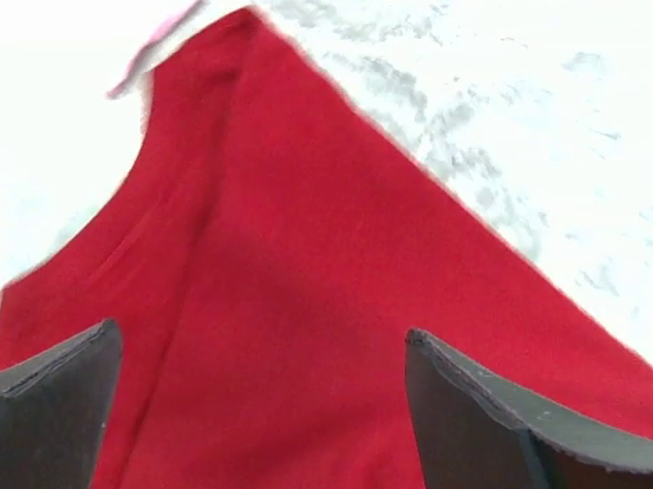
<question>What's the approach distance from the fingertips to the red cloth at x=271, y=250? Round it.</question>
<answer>12 centimeters</answer>
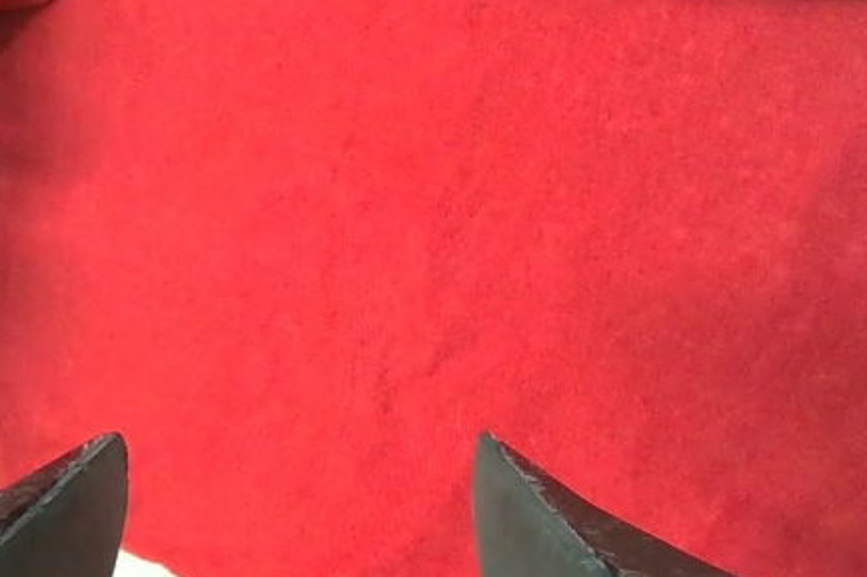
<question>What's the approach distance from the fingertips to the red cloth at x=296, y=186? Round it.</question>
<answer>16 centimeters</answer>
